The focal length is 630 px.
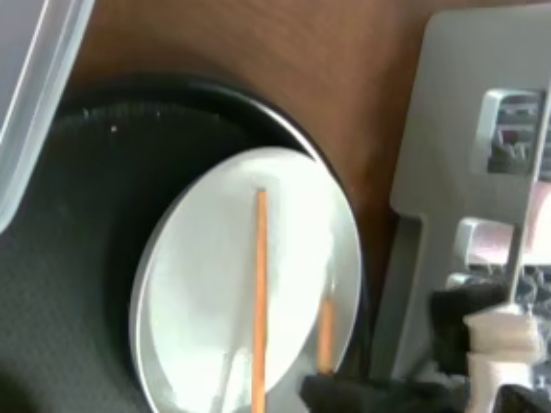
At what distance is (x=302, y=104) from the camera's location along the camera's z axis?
16.69 inches

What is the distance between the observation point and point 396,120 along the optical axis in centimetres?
50.8

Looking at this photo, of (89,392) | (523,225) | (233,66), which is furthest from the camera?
(523,225)

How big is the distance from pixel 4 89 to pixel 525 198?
1.200 ft

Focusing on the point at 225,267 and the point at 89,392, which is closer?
the point at 89,392

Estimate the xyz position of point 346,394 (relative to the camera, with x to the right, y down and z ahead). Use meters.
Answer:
(0.038, 0.104, 0.354)

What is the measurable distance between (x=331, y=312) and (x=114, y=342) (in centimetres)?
17.1

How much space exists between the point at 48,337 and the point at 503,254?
1.029 feet

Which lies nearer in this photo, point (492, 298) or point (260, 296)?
point (492, 298)

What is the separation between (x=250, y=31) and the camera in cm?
38.3

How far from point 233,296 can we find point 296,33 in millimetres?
176

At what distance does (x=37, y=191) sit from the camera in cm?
28.4

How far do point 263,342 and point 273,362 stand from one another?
0.034m

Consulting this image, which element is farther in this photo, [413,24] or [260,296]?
[413,24]

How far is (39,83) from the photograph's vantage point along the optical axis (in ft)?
0.582

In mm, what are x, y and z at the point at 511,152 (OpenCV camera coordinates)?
(165, -38, 467)

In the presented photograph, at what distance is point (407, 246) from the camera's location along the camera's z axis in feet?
1.641

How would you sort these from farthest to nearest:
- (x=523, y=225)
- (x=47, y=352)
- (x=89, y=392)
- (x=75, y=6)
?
(x=523, y=225) → (x=89, y=392) → (x=47, y=352) → (x=75, y=6)

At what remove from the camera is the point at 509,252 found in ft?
1.475

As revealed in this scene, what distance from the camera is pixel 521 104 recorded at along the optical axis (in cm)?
47.3

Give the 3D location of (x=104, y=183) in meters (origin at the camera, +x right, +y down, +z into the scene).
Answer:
(-0.088, -0.012, 0.311)

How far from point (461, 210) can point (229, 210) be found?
7.43 inches

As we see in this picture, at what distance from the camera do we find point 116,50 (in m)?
0.314
